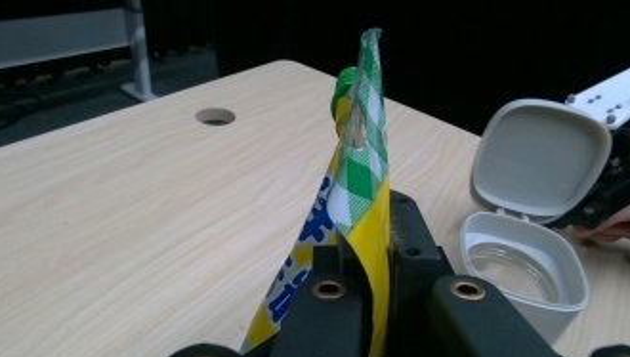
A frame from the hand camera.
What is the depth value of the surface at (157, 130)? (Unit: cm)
50.1
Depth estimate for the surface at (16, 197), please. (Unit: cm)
37.9
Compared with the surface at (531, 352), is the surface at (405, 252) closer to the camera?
no
